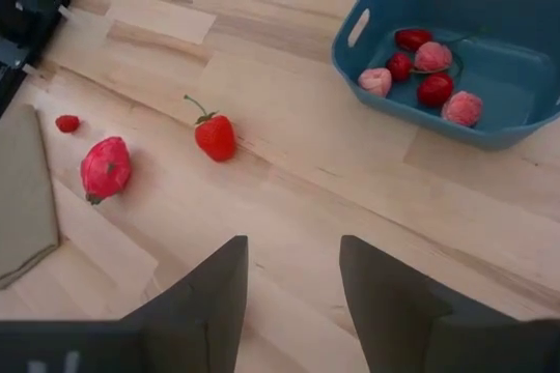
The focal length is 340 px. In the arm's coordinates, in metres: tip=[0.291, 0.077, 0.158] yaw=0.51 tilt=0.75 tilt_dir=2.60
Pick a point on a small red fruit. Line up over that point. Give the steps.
Small red fruit: at (437, 87)
Going straight down, the gripper lands at: (375, 268)
Gap right in the image ~ 0.060 m
Gap up in the image ~ 0.132 m
Image right, in the arm's axes = (cos(yaw), sin(yaw)) = (cos(0.51), sin(0.51)) = (0.873, 0.488)
Image up, in the arm's axes = (-sin(yaw), cos(yaw)) = (-0.488, 0.873)
Move = gap right * image right + gap up * image up = 0.060 * (0.873, 0.488) + 0.132 * (-0.488, 0.873) = (-0.012, 0.145) m
Goal = tip + move = (0.291, 0.077) + (-0.012, 0.145) = (0.279, 0.222) m
Distance to move = sqrt((-0.012)**2 + 0.145**2) = 0.145 m
Already lined up (within 0.02 m)? 0.145 >= 0.02, so no
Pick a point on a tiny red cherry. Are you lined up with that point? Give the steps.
Tiny red cherry: at (67, 123)
Going straight down, the gripper lands at: (375, 268)
Gap right in the image ~ -0.368 m
Gap up in the image ~ 0.191 m
Image right, in the arm's axes = (cos(yaw), sin(yaw)) = (cos(0.51), sin(0.51)) = (0.873, 0.488)
Image up, in the arm's axes = (-sin(yaw), cos(yaw)) = (-0.488, 0.873)
Move = gap right * image right + gap up * image up = -0.368 * (0.873, 0.488) + 0.191 * (-0.488, 0.873) = (-0.414, -0.013) m
Goal = tip + move = (0.291, 0.077) + (-0.414, -0.013) = (-0.123, 0.064) m
Distance to move = sqrt((-0.414)**2 + (-0.013)**2) = 0.414 m
Lined up (within 0.02 m)? 0.414 >= 0.02, so no
